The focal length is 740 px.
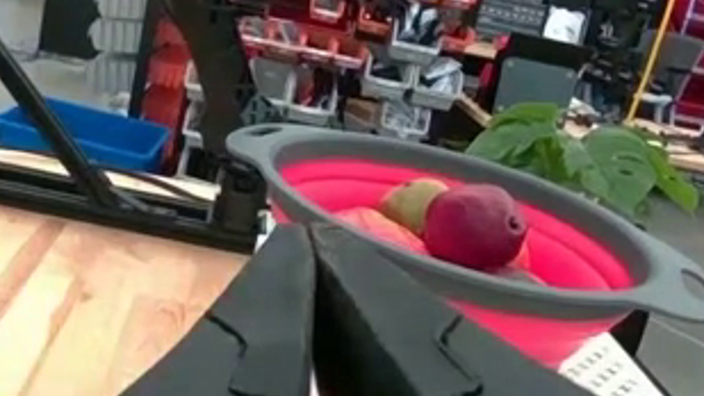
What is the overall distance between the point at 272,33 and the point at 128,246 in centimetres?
191.0

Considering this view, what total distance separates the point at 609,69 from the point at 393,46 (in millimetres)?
1391

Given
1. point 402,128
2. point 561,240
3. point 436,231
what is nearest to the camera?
point 436,231

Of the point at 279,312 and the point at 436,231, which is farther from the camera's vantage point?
the point at 436,231

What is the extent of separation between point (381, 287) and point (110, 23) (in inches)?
121.81

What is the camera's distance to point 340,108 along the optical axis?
2.55 m

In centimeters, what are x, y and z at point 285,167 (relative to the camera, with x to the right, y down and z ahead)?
(-3.7, -1.7, 40.4)

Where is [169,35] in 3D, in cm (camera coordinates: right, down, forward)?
(-74.4, -66.4, 288.5)

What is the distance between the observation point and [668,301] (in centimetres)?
32.6

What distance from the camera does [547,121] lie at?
2.345 feet

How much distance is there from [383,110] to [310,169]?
2117 millimetres

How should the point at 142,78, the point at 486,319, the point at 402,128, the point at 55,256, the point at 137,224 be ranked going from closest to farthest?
the point at 486,319
the point at 55,256
the point at 137,224
the point at 402,128
the point at 142,78

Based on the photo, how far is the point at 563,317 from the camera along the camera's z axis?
30.8 centimetres

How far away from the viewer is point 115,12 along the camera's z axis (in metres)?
2.88

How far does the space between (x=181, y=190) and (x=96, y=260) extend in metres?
0.22

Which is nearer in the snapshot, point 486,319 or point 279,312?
point 279,312

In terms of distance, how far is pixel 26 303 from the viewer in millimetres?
580

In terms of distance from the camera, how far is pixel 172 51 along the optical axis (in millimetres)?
2895

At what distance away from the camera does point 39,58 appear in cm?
442.6

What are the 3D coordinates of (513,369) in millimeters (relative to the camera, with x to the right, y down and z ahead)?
(13, 14, 66)

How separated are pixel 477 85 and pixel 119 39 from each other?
4.767ft

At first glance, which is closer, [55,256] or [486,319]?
[486,319]

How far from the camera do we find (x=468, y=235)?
363 mm
